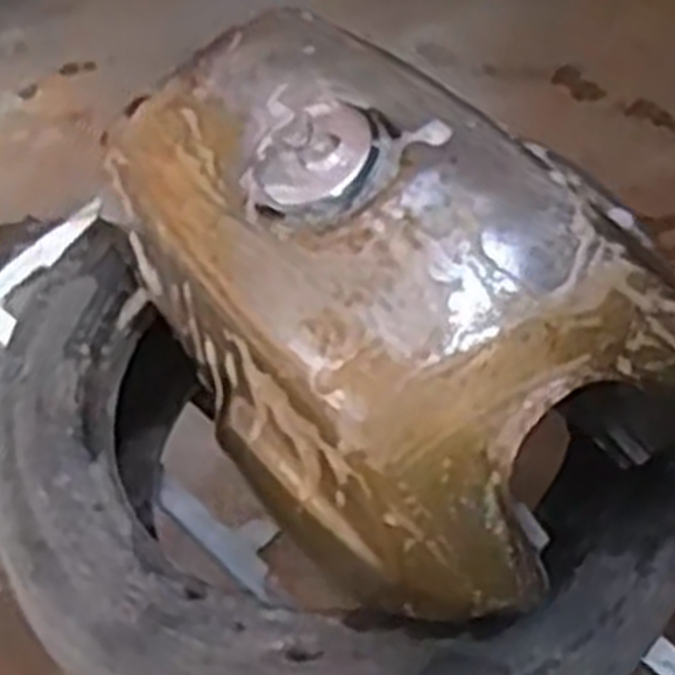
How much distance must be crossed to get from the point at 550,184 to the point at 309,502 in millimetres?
223

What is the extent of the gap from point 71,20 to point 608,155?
102.6cm

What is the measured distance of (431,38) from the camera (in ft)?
7.26

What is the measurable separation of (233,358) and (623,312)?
0.22 meters

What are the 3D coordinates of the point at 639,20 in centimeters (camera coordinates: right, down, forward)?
(53.1, -55.0, 212.7)

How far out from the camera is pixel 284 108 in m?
0.70

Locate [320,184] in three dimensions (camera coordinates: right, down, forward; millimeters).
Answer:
(-8, -82, 651)

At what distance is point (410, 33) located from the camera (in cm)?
222.5

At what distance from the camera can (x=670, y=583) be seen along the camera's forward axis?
2.562ft

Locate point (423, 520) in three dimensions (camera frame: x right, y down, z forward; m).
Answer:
(0.046, 0.097, 0.616)

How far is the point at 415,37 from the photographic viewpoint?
2222mm

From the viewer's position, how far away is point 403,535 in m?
0.62

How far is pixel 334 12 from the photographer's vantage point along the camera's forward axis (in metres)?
2.25

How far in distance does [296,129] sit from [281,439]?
0.17 m

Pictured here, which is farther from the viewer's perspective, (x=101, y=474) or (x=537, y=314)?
(x=101, y=474)

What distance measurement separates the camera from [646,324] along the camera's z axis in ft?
2.05

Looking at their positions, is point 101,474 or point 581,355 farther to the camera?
point 101,474

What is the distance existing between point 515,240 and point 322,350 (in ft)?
0.38

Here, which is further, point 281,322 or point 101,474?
point 101,474

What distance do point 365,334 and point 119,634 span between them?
0.931 feet

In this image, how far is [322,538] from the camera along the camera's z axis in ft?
2.26
